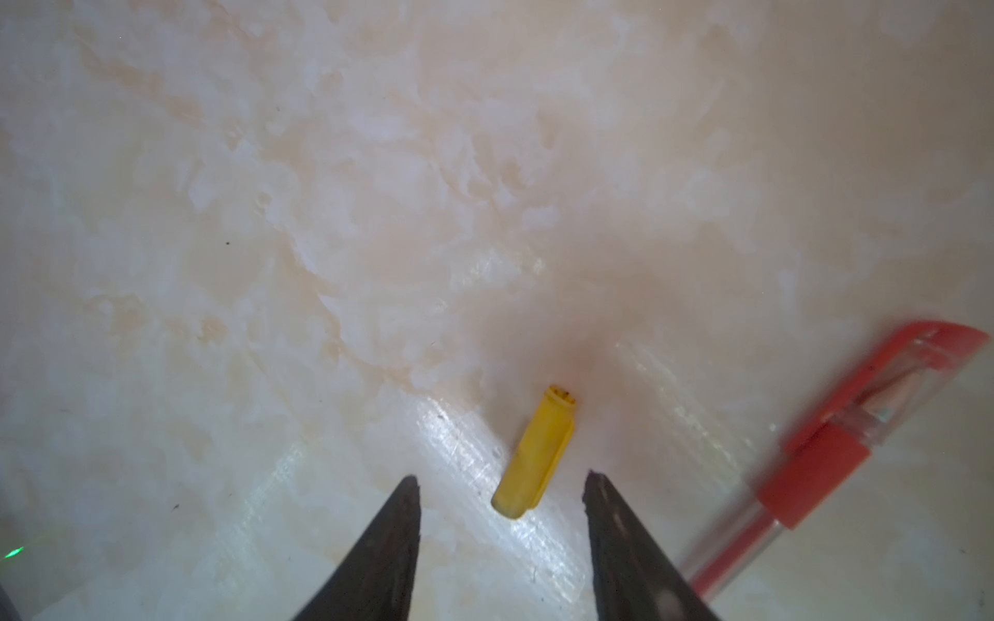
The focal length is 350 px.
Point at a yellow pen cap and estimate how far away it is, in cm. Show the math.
Position in the image: (538, 456)
Edge pixels: (507, 517), (568, 392)
Apparent size = √((568 - 507)² + (517 - 392)²) = 139 px
Real size ≈ 4.5 cm
Distance = focal length · real size / apparent size = 350 · 4.5 / 139 = 11.3 cm
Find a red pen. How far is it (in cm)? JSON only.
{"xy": [833, 462], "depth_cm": 10.0}
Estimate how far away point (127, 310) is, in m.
0.160
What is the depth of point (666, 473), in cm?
11.5
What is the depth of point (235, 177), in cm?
14.5
